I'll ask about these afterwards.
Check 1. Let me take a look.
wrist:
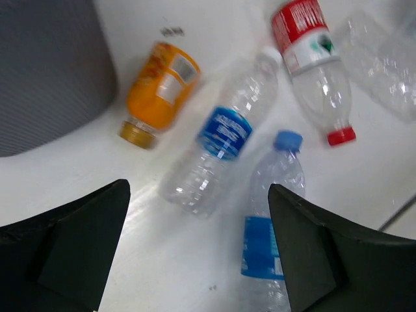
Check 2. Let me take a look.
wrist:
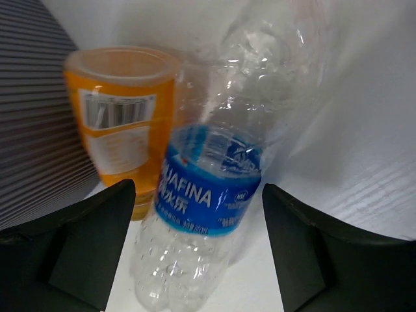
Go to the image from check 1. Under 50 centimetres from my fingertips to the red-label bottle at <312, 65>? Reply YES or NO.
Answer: YES
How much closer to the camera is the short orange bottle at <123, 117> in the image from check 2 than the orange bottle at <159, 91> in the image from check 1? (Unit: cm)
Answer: 14.3
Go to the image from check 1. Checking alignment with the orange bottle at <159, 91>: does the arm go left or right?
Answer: left
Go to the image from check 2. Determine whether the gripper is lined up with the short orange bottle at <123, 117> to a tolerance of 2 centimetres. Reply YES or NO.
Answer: NO
